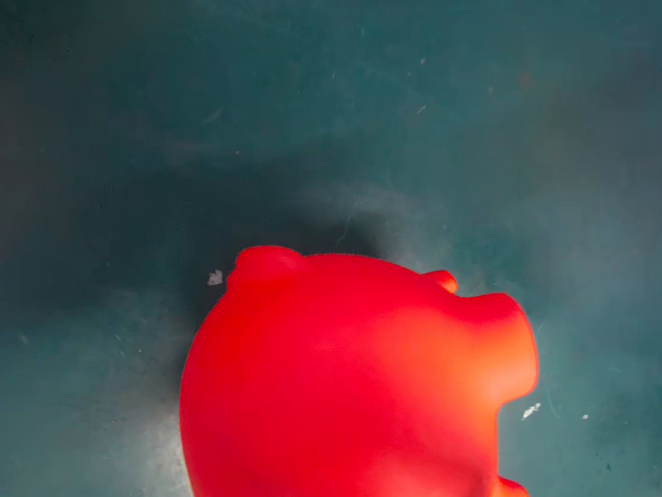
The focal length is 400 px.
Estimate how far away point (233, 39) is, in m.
0.151
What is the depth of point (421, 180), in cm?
18.4
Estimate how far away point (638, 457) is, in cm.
26.6
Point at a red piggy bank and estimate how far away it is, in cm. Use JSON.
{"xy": [353, 373], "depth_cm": 10.0}
